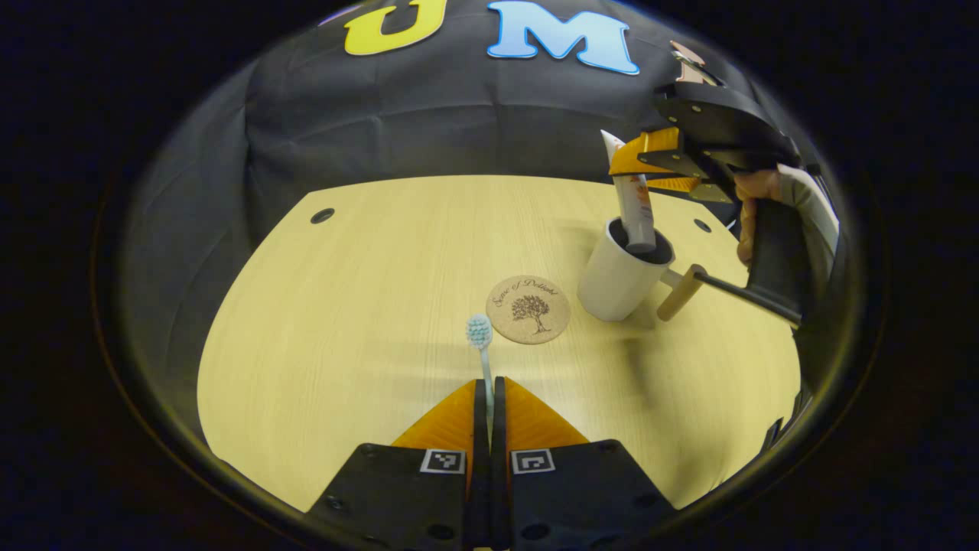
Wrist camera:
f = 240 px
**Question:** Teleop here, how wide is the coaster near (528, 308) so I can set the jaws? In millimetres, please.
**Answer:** About 110 millimetres.

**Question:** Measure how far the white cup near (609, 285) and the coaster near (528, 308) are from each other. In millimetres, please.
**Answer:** Roughly 109 millimetres.

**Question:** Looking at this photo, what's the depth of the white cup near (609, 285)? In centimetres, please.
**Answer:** The camera is 26.1 centimetres from the white cup near (609, 285).

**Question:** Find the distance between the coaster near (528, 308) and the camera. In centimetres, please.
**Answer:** 31.4 centimetres, roughly.

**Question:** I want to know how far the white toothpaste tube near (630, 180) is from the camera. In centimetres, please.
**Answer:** 22.4 centimetres, roughly.

